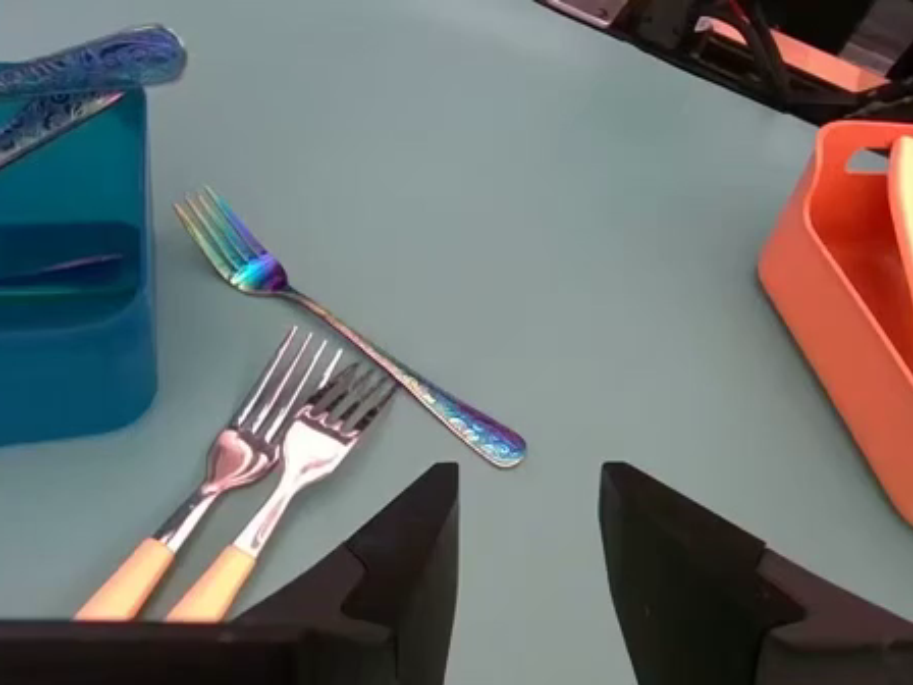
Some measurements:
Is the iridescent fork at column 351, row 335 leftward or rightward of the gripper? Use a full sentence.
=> From the hand's current position, the iridescent fork at column 351, row 335 is to the left.
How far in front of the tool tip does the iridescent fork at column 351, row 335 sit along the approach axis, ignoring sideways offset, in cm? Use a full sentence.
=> Only counting the approach direction, the iridescent fork at column 351, row 335 is forward of the fingertip plane by 16.9cm.
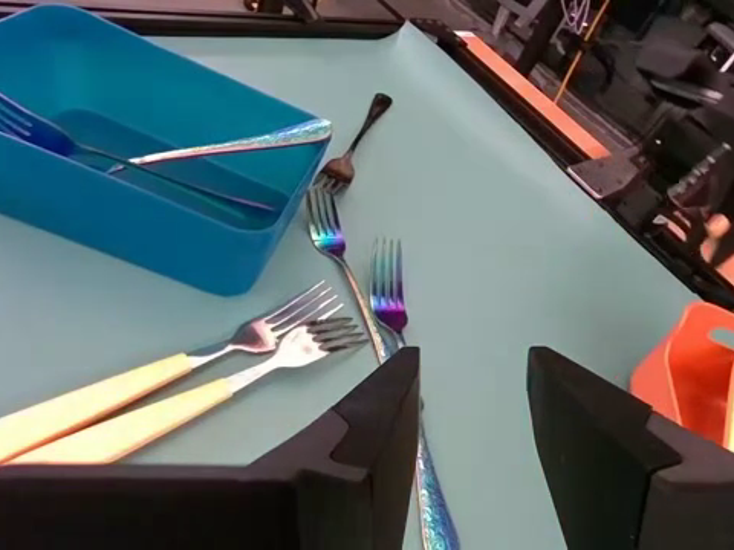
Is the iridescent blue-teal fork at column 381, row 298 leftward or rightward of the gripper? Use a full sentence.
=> From the hand's current position, the iridescent blue-teal fork at column 381, row 298 is to the left.
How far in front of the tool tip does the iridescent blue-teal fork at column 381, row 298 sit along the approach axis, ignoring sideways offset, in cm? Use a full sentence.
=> Only counting the approach direction, the iridescent blue-teal fork at column 381, row 298 is forward of the fingertip plane by 21.7cm.
